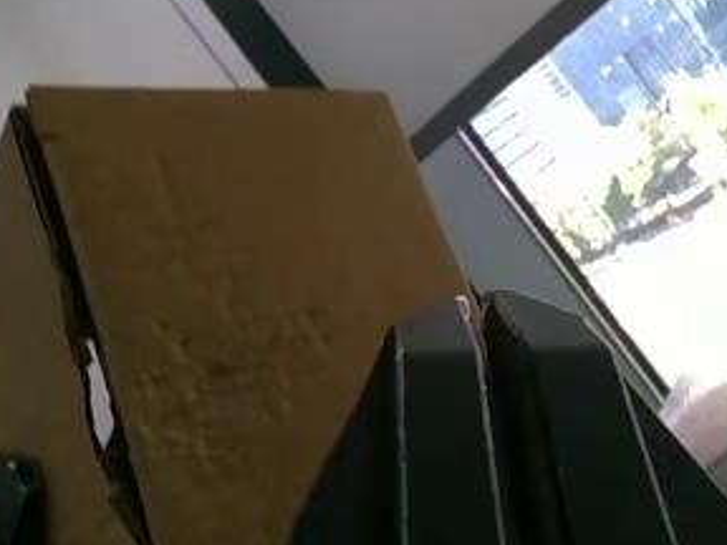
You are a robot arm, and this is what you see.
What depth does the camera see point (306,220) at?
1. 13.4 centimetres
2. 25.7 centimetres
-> 1.
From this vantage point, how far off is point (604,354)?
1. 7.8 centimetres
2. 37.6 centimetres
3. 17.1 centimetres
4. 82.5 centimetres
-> 1.
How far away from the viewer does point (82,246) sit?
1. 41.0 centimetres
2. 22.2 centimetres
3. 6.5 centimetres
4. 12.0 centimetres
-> 4.
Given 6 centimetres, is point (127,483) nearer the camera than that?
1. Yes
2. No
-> 2.
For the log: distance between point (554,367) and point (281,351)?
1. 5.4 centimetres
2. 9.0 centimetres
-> 1.
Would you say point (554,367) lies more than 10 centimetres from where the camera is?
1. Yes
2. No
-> 2.
